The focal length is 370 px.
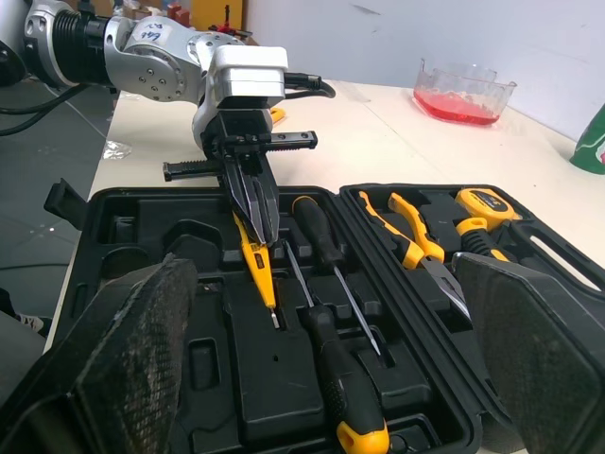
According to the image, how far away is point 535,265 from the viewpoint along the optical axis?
293 mm

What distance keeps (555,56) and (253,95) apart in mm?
760

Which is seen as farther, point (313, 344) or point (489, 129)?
point (489, 129)

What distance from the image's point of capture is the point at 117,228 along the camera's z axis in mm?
277

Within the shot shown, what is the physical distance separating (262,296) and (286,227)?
7.4 cm

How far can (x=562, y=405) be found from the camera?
0.198 ft

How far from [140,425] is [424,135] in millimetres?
602

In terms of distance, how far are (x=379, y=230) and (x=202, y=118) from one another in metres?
0.161

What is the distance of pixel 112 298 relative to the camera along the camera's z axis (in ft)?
0.220

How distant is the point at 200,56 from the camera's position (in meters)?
0.302

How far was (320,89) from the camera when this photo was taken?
0.332 m

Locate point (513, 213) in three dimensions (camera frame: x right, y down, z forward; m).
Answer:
(0.202, -0.014, 0.351)

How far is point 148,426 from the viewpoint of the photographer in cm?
6.5

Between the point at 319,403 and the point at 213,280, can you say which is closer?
the point at 319,403

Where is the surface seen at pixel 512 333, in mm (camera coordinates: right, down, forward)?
(42, 21, 74)

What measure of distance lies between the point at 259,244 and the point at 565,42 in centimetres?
78.3

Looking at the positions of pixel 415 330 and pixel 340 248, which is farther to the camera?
pixel 340 248

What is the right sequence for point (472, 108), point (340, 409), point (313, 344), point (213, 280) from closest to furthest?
point (340, 409) → point (313, 344) → point (213, 280) → point (472, 108)

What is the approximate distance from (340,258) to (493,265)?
0.606 ft

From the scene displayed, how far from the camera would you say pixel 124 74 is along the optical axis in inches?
12.22

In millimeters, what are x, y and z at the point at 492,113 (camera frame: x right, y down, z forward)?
(349, -210, 676)

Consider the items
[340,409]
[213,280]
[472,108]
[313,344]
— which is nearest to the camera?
[340,409]

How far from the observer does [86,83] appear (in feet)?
1.069
